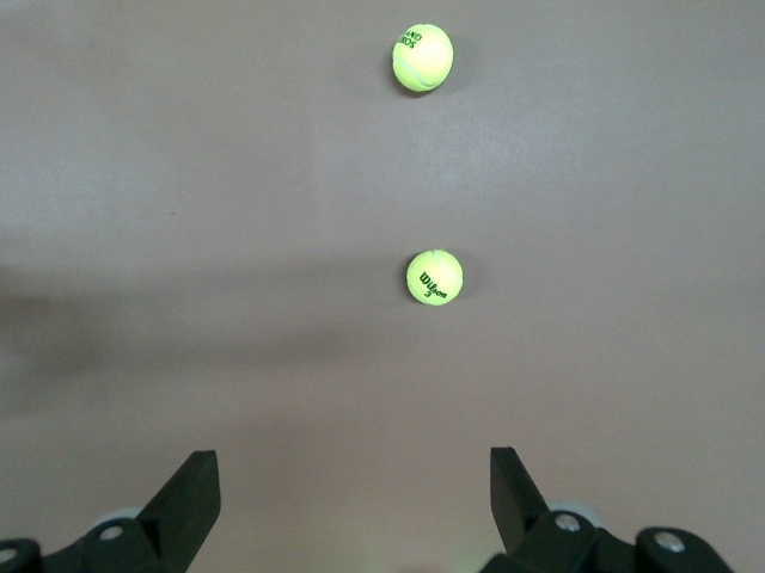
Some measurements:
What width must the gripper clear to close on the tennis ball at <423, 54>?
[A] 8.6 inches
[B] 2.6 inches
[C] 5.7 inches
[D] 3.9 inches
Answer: [B]
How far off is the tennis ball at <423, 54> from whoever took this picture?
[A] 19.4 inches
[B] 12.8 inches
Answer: [A]
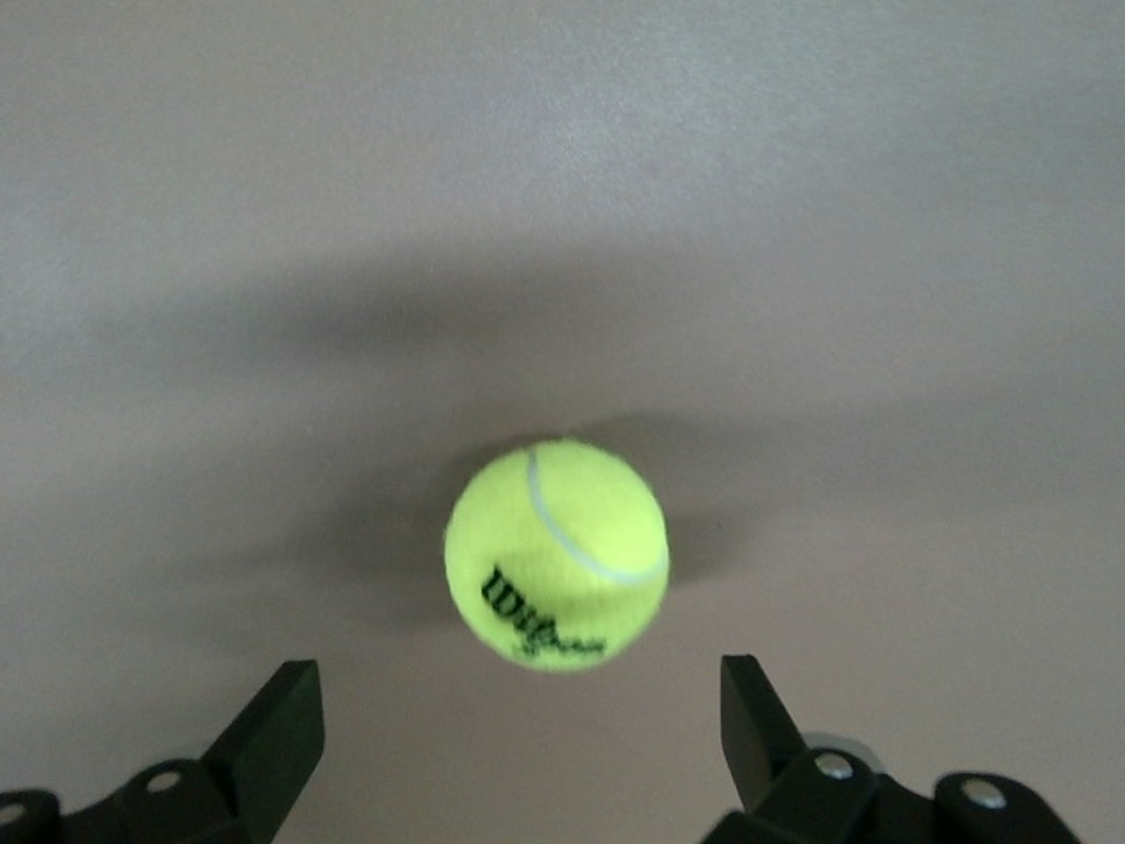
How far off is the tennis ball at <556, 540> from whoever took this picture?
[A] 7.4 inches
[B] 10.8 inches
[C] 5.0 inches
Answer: [A]
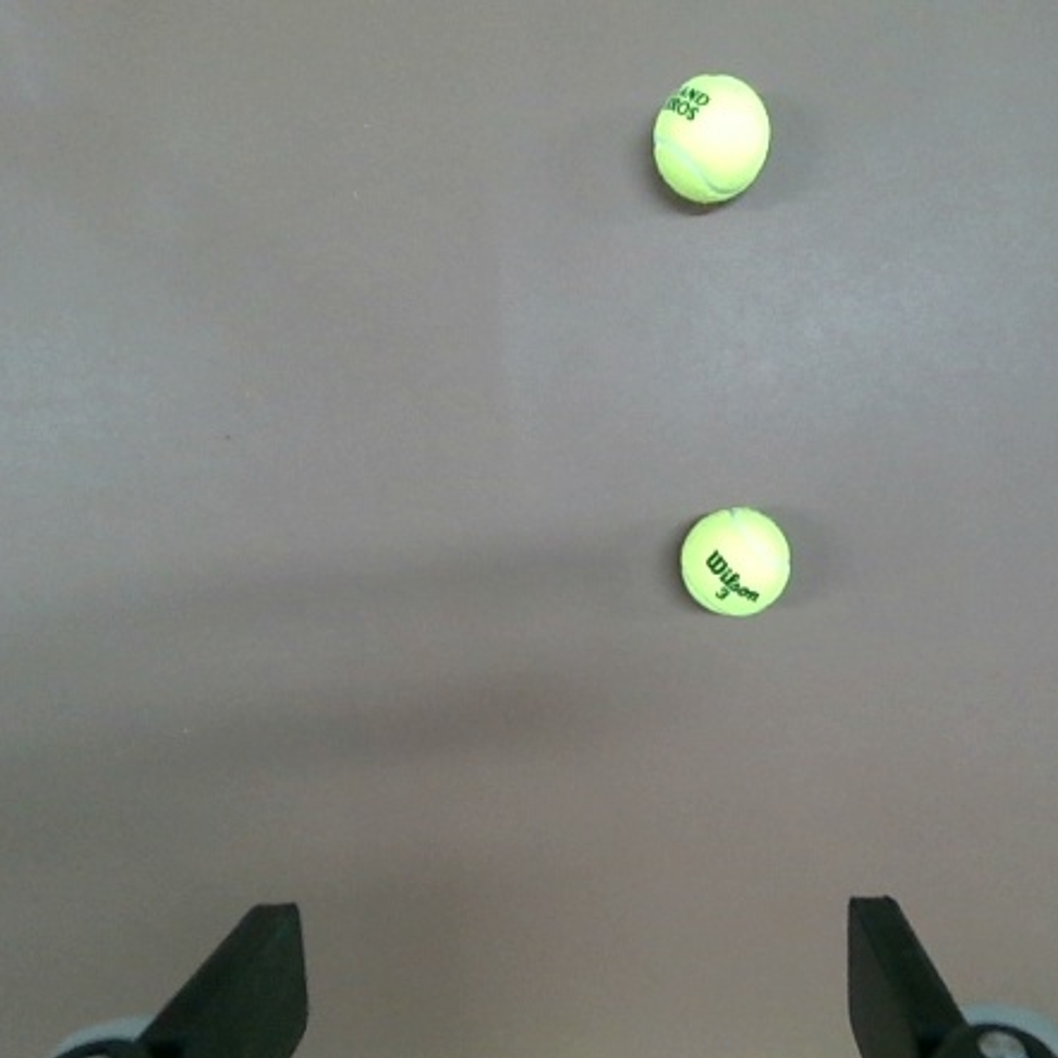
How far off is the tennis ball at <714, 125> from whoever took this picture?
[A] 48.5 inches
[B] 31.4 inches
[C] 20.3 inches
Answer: [C]
